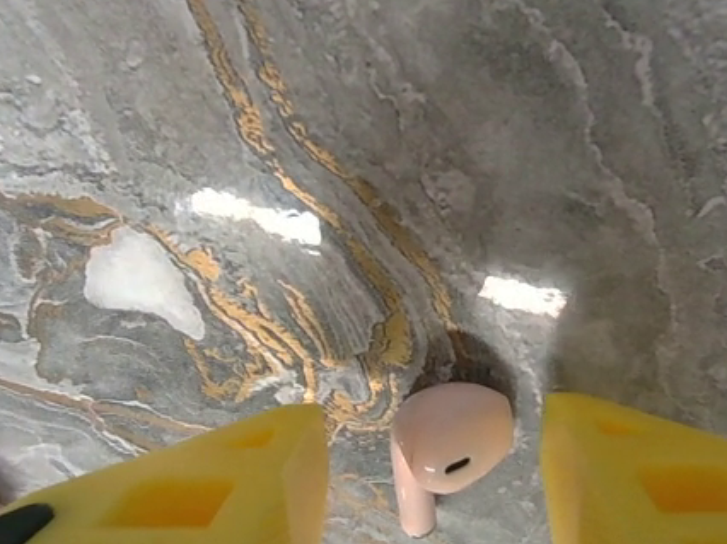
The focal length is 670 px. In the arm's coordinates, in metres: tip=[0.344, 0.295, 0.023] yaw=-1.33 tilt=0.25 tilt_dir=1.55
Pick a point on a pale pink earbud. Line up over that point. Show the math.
Pale pink earbud: at (451, 435)
Where the gripper would land: (433, 428)
Error right in the image ≈ 0.003 m
Error up in the image ≈ 0.000 m
Image right, in the arm's axes = (cos(yaw), sin(yaw)) = (cos(-1.33), sin(-1.33)) = (0.238, -0.971)
Image up, in the arm's axes = (-sin(yaw), cos(yaw)) = (0.971, 0.238)
Move = error right × image right + error up × image up = 0.003 × (0.238, -0.971) + 0.000 × (0.971, 0.238) = (0.001, -0.003) m
Goal = tip + move = (0.344, 0.295) + (0.001, -0.003) = (0.345, 0.292) m
Length of the move = √(0.001² + (-0.003)²) = 0.003 m
Lined up to begin with (within 0.02 m)? 0.003 < 0.02, so yes
